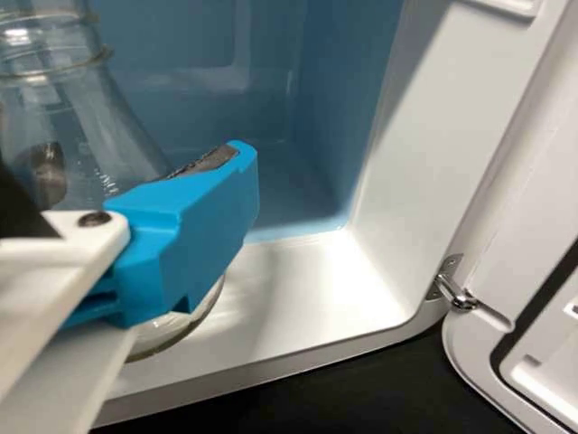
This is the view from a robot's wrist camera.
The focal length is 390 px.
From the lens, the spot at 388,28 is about 20.1cm away.
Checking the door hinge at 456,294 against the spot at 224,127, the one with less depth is the door hinge at 456,294.
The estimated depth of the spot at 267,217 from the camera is 28.0cm.
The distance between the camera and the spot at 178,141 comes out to 32.1cm.
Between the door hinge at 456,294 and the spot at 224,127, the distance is 21.8cm.
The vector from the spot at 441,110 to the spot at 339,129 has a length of 8.9cm.
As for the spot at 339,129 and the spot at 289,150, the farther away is the spot at 289,150.
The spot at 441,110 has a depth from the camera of 17.9cm.
